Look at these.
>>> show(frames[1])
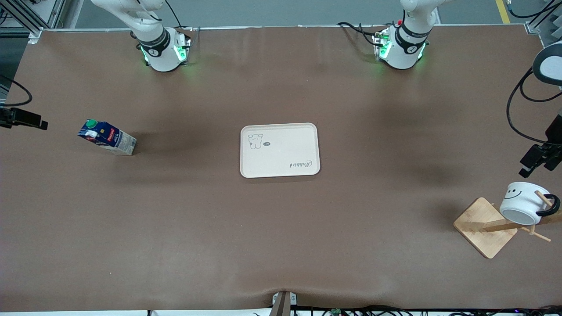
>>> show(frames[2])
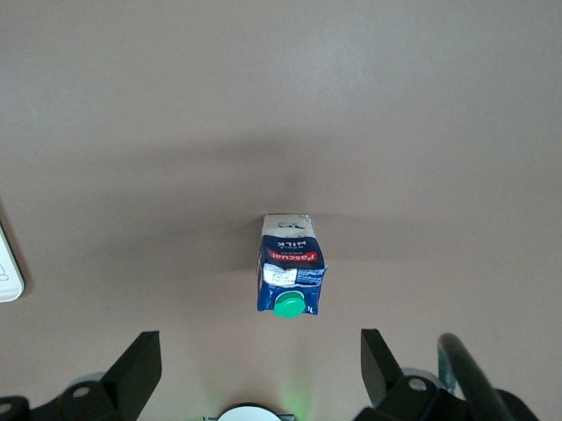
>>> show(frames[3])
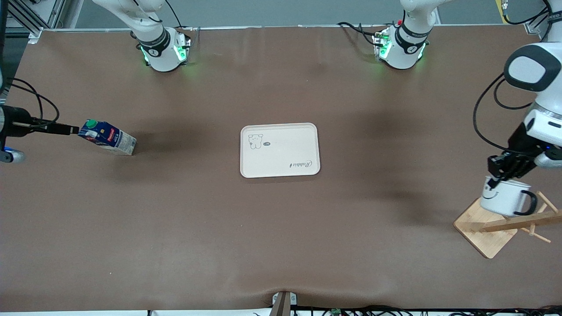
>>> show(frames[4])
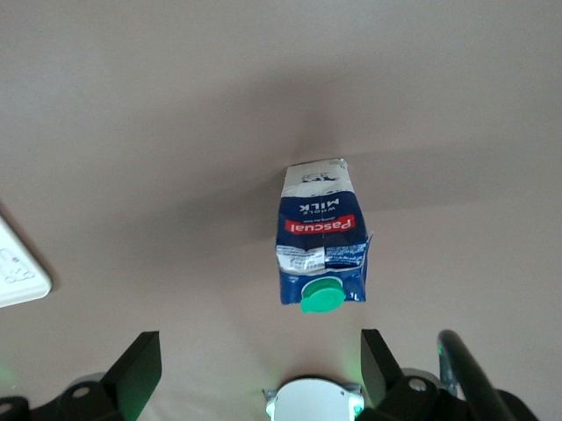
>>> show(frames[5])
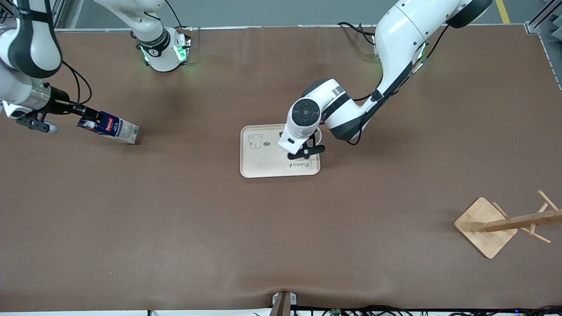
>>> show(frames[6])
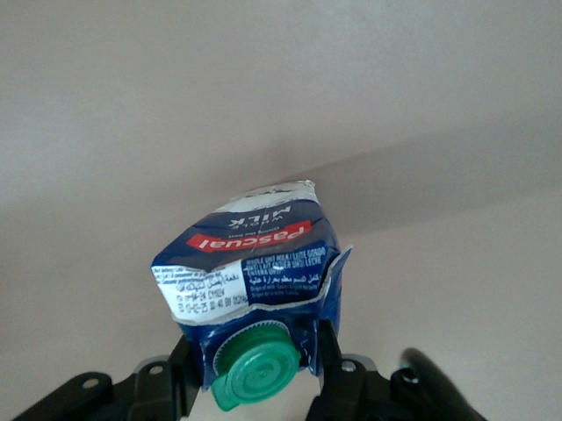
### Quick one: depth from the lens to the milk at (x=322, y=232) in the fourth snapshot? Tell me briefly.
Looks like 10.6 inches.

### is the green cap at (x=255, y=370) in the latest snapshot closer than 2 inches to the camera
no

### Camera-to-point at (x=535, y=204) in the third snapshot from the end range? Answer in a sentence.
The point at (x=535, y=204) in the third snapshot from the end sits about 16.7 inches away.

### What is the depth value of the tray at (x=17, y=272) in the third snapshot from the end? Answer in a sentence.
The tray at (x=17, y=272) in the third snapshot from the end sits about 22.2 inches away.

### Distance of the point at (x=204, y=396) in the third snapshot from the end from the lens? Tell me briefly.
Approximately 27.2 inches.

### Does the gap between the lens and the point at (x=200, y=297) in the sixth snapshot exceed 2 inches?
yes

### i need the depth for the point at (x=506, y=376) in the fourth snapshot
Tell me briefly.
Depth: 22.6 inches.

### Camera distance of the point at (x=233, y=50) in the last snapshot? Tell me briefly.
12.4 inches or so.

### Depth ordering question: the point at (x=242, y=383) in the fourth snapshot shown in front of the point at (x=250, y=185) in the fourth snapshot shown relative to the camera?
no

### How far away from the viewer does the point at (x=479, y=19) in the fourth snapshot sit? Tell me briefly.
Roughly 13.3 inches from the viewpoint.

